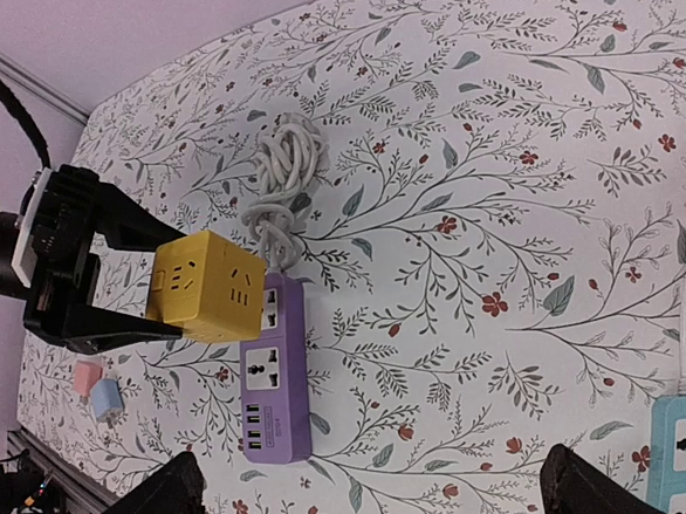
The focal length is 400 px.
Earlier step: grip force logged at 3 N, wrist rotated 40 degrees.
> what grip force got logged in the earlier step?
The logged grip force was 3 N.
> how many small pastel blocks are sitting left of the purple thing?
There are two, one pink and one blue.
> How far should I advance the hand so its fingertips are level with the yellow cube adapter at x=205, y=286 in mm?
140
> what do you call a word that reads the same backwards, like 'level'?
It's called a palindrome.
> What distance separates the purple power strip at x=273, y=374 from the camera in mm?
307
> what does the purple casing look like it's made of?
It looks like it's made of plastic.
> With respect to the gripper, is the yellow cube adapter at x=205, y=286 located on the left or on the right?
left
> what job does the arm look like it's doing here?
Plugging a cube adapter into a power strip
